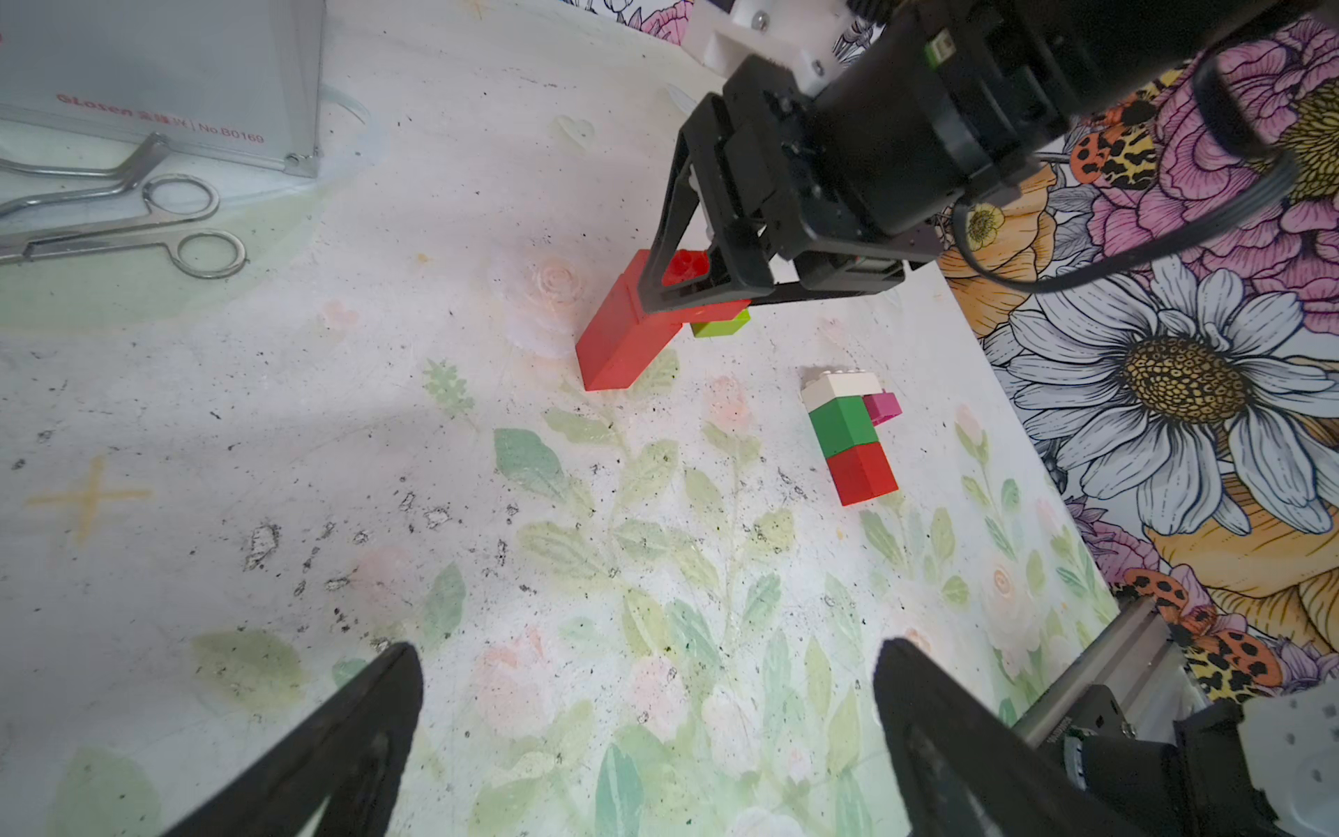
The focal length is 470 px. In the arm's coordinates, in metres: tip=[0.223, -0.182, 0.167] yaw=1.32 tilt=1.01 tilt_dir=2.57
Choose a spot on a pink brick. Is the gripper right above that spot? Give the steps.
Pink brick: pixel (883, 406)
Where the gripper would land: (502, 661)
Gap right in the image ~ 0.291 m
Gap up in the image ~ 0.182 m
Image right, in the arm's axes = (cos(yaw), sin(yaw)) = (cos(1.32), sin(1.32)) = (0.248, 0.969)
Image up, in the arm's axes = (-sin(yaw), cos(yaw)) = (-0.969, 0.248)
Move = gap right * image right + gap up * image up = 0.291 * (0.248, 0.969) + 0.182 * (-0.969, 0.248) = (-0.104, 0.327) m
New position = tip + move = (0.223, -0.182) + (-0.104, 0.327) = (0.119, 0.145) m
Distance to move = sqrt((-0.104)**2 + 0.327**2) = 0.343 m
Lined up (within 0.02 m)? 0.343 >= 0.02, so no
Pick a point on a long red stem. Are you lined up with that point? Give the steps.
Long red stem: pixel (622, 326)
Where the gripper would land: (502, 661)
Gap right in the image ~ 0.033 m
Gap up in the image ~ 0.157 m
Image right, in the arm's axes = (cos(yaw), sin(yaw)) = (cos(1.32), sin(1.32)) = (0.248, 0.969)
Image up, in the arm's axes = (-sin(yaw), cos(yaw)) = (-0.969, 0.248)
Move = gap right * image right + gap up * image up = 0.033 * (0.248, 0.969) + 0.157 * (-0.969, 0.248) = (-0.144, 0.071) m
New position = tip + move = (0.223, -0.182) + (-0.144, 0.071) = (0.079, -0.111) m
Distance to move = sqrt((-0.144)**2 + 0.071**2) = 0.161 m
Lined up (within 0.02 m)? 0.161 >= 0.02, so no
